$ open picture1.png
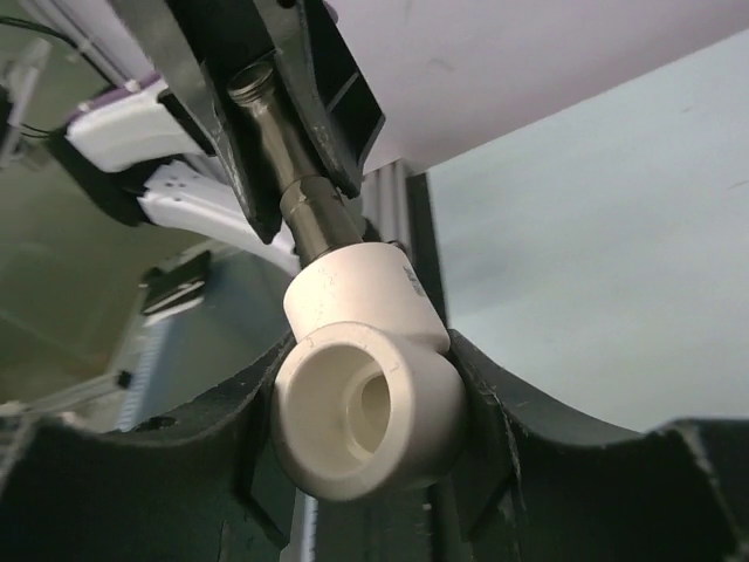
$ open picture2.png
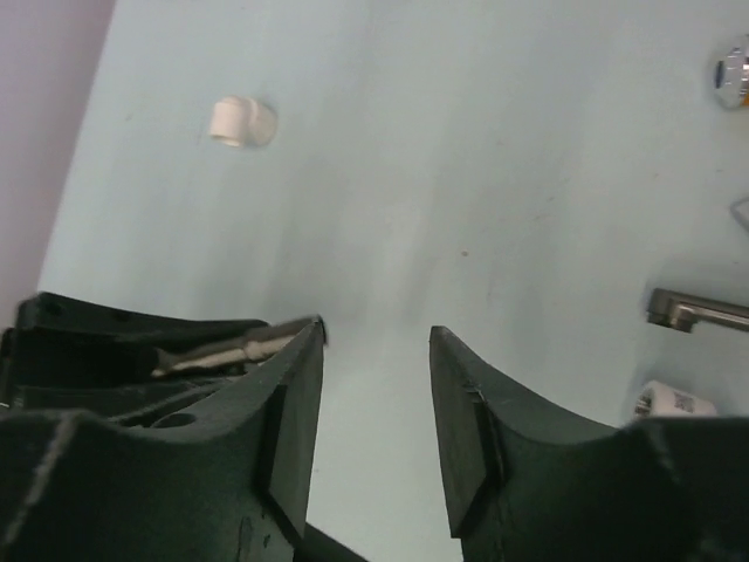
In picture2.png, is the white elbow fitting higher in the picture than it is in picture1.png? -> yes
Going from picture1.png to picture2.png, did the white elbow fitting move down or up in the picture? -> up
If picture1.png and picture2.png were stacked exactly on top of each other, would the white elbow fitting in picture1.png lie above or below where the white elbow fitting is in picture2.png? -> below
